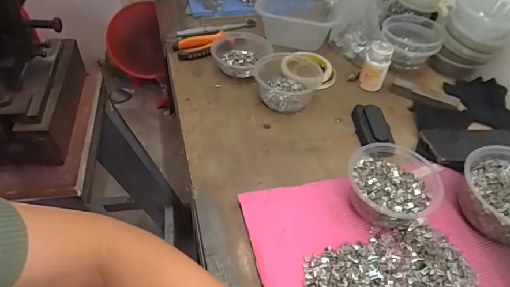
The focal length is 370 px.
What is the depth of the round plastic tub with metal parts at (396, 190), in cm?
48.7
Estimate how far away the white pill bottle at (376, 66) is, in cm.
67.8
